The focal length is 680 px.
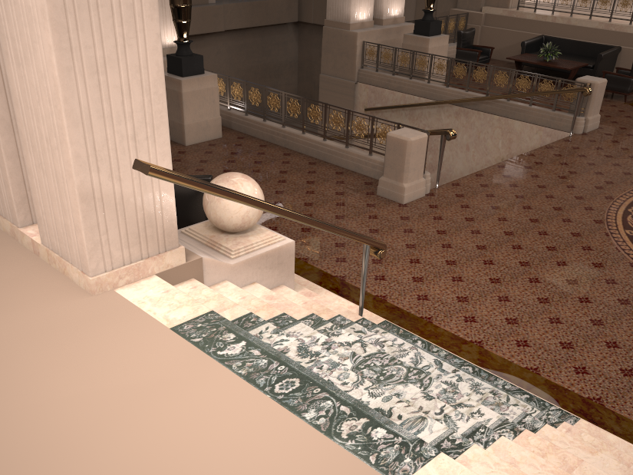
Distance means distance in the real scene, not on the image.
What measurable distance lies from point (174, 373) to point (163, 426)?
45cm

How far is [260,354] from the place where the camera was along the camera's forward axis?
386 cm

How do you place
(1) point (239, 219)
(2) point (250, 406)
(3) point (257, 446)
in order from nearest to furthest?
(3) point (257, 446) → (2) point (250, 406) → (1) point (239, 219)

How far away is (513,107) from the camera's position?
41.0 feet

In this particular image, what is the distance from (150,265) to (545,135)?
9.25 meters

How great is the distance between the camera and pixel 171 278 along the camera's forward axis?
4834mm

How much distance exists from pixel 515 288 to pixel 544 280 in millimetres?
377

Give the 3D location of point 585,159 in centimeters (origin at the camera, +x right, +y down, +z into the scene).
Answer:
(404, -114, 1053)

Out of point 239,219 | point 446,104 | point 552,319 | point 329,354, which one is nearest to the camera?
point 329,354

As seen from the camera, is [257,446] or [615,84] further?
[615,84]

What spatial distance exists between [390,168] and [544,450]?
212 inches

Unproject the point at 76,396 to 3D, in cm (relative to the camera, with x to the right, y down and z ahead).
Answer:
(-126, 83, 345)

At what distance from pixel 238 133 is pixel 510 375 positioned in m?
7.12

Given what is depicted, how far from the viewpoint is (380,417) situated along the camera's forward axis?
11.1 ft

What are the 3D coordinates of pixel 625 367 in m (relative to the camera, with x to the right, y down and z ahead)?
(2.55, 1.07, 5.54)

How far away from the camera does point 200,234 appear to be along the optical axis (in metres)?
5.63

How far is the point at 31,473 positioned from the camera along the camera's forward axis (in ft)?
9.60

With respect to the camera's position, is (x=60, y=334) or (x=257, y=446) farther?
(x=60, y=334)

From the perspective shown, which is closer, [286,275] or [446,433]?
[446,433]

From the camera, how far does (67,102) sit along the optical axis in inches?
156

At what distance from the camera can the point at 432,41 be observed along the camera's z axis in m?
14.2

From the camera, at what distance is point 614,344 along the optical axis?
587cm

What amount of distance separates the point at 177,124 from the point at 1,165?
580cm
